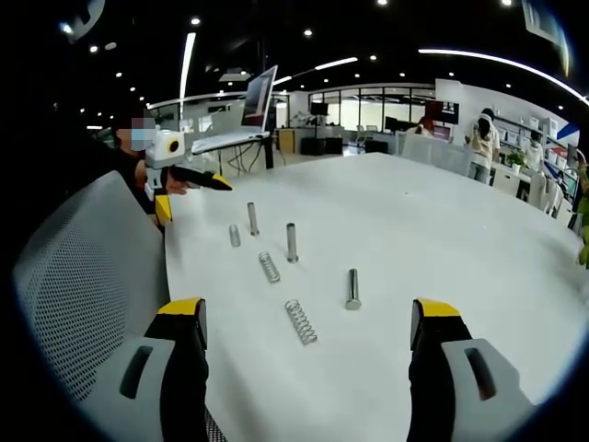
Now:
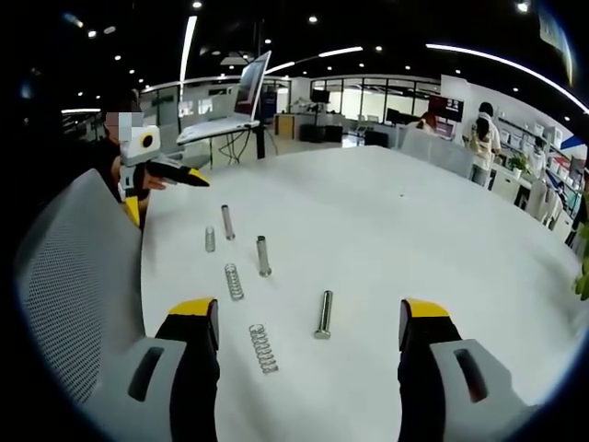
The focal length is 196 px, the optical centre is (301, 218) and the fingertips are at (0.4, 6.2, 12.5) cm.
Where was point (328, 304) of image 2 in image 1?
[355, 279]
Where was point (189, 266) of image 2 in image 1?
[216, 260]
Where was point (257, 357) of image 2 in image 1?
[295, 331]
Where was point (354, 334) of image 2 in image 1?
[379, 309]
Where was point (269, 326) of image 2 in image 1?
[302, 302]
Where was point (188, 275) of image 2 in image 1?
[217, 268]
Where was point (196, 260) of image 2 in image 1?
[223, 254]
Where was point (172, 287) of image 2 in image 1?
[202, 281]
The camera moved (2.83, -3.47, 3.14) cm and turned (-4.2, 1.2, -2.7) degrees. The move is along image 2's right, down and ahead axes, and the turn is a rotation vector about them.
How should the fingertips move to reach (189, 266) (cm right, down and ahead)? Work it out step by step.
Match in image 1: (216, 260)
Lens distortion: too large to triangulate
Estimated depth ≈ 25.1 cm
Right of the camera ≈ -16.9 cm
Down from the camera ≈ 7.2 cm
Offset = (right, down, depth) - fingertips = (-16.9, 7.2, 25.1) - (0.4, 6.2, 12.5) = (-17.3, 1.0, 12.6) cm
Would closing now pinch that exact spot? no
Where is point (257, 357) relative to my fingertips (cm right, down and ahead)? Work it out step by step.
Match in image 1: (295, 331)
Lens distortion: too large to triangulate
Estimated depth ≈ 15.3 cm
Right of the camera ≈ -4.4 cm
Down from the camera ≈ 13.7 cm
Offset = (right, down, depth) - fingertips = (-4.4, 13.7, 15.3) - (0.4, 6.2, 12.5) = (-4.8, 7.5, 2.8) cm
Would closing now pinch that exact spot? no
